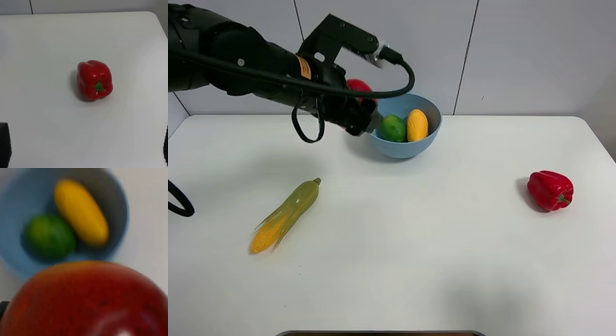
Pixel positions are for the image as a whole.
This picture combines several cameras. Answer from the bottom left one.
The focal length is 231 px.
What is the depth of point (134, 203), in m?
0.42
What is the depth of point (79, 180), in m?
0.39
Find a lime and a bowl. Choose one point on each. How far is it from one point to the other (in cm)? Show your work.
Lime: at (49, 236), depth ≈ 34.5 cm
Bowl: at (7, 249), depth ≈ 35.2 cm
Offset across the image ≈ 6.8 cm
Depth offset = 35.2 - 34.5 = 0.7 cm
Straight-line distance = √(offset across the image² + depth offset²) = √(6.8² + 0.7²) = 6.8 cm
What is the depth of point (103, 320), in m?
0.07
